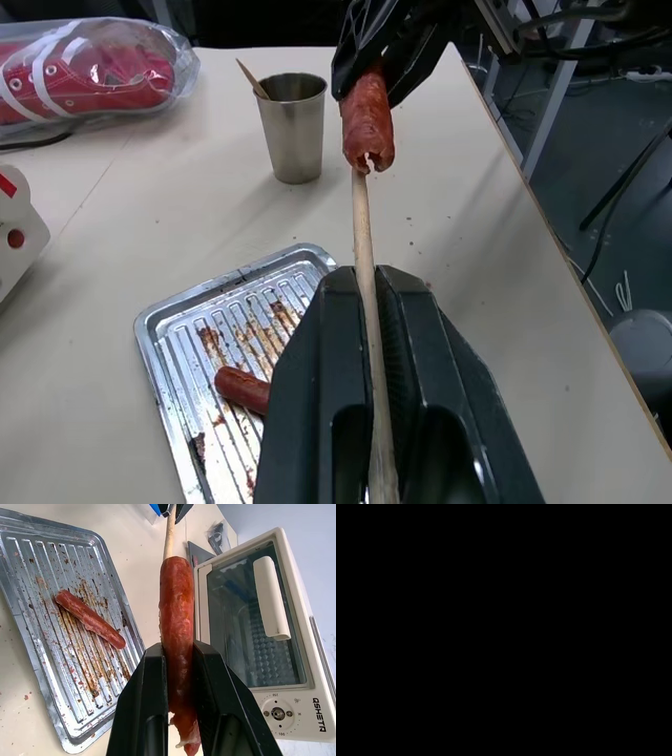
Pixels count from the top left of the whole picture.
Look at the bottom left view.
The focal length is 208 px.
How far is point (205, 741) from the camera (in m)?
0.07
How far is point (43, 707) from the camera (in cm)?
18.7
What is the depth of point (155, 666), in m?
0.07
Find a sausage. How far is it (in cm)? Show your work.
Position in the image: (175, 608)
Opposite edges: (174, 556), (182, 745)
Span in pixels = √((182 − 174)² + (745 − 556)²) = 189 px
True span ≈ 8.2 cm
Depth = focal length × true span ÷ span in pixels = 208 × 8.2 ÷ 189 = 9.0 cm
